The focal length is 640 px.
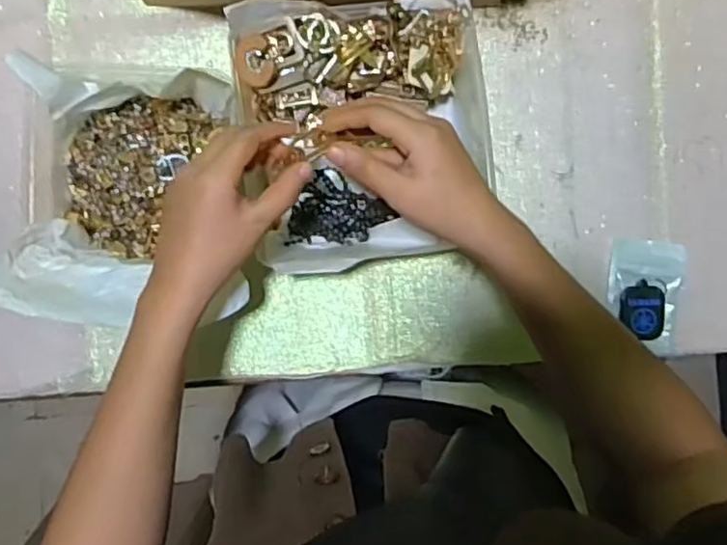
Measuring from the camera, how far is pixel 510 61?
56.3 cm

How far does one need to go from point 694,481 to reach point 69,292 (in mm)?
440

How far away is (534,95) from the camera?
0.566 m

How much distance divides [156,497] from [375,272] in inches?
10.29

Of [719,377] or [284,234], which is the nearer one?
[284,234]

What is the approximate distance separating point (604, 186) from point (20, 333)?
1.795 ft

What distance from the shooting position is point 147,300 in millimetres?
410

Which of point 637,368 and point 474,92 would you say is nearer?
point 637,368

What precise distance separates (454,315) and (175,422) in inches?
10.37

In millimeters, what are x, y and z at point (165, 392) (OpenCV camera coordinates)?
(-122, 74, 401)

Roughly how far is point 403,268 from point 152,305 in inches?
9.50

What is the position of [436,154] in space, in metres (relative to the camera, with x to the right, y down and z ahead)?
(0.046, -0.074, 0.399)

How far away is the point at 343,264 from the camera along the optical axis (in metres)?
0.494

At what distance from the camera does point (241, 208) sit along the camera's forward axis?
0.406 metres

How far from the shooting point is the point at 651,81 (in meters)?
0.566

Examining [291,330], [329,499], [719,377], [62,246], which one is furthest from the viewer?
[719,377]

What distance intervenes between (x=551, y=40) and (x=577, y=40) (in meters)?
0.023

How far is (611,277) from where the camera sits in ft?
1.870

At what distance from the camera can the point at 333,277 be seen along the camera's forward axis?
1.901 feet

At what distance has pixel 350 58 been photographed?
50.1 centimetres

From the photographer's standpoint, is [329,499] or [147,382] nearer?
[329,499]

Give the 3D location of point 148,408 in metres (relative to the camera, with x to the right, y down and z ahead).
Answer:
(-0.131, 0.082, 0.395)

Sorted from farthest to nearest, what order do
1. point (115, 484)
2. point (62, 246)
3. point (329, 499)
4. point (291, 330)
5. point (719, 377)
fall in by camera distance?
point (719, 377)
point (291, 330)
point (62, 246)
point (115, 484)
point (329, 499)
